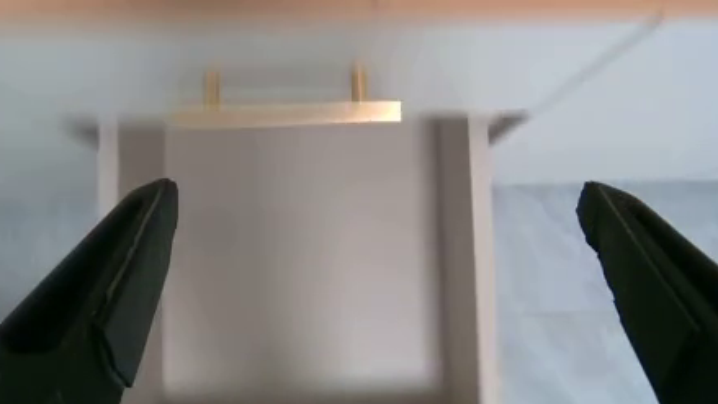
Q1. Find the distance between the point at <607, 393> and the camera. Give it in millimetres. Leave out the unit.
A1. 960

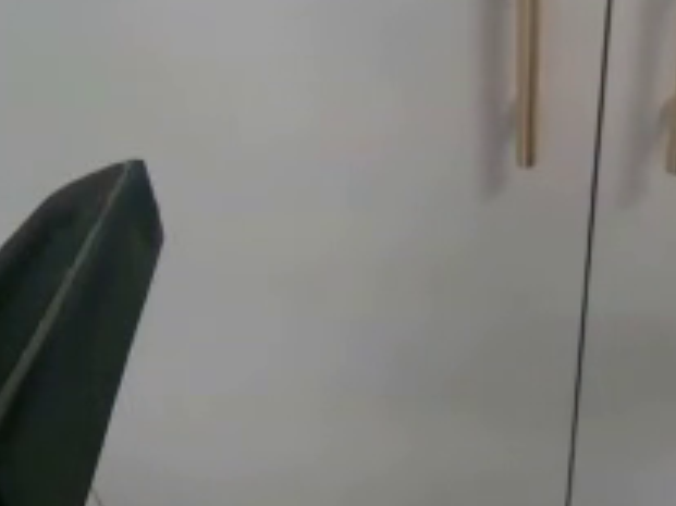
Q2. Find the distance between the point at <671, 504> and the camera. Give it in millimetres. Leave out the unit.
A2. 824

